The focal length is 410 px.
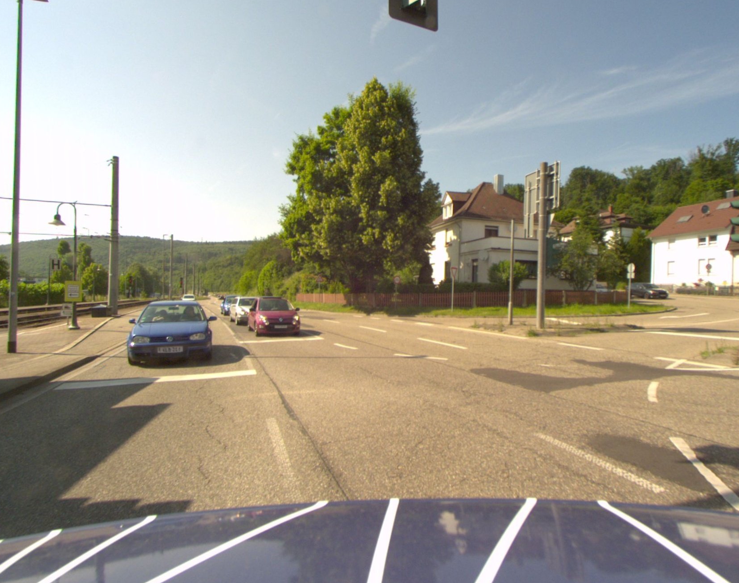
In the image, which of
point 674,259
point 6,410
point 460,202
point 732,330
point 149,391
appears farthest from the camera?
point 674,259

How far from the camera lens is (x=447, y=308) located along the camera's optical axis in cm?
2643

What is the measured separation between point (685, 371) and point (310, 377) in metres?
7.71

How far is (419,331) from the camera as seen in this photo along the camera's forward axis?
17.1 metres

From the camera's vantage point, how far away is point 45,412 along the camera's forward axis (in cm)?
630

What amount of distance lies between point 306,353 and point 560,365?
6.71 m

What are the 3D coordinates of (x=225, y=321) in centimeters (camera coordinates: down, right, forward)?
(181, -853, 2496)

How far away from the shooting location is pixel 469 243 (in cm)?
3361

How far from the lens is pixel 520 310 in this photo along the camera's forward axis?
2479 cm

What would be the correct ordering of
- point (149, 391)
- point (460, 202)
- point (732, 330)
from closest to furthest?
point (149, 391), point (732, 330), point (460, 202)

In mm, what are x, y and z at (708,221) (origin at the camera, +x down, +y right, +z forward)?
(-7486, 36333, 41129)

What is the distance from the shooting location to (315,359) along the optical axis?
10.5 m

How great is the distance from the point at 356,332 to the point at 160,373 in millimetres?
9159

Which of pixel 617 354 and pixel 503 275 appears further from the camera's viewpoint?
pixel 503 275

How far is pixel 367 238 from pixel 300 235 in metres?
5.79

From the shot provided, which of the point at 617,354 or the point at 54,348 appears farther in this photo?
the point at 54,348

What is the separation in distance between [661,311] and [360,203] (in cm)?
2052

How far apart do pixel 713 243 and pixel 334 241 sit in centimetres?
4010

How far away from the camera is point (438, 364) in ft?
30.7

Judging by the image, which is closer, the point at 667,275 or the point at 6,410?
the point at 6,410

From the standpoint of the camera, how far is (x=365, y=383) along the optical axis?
7.64m

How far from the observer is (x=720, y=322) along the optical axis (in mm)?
18752

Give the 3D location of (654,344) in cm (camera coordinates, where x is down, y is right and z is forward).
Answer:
(165, 893, 1210)
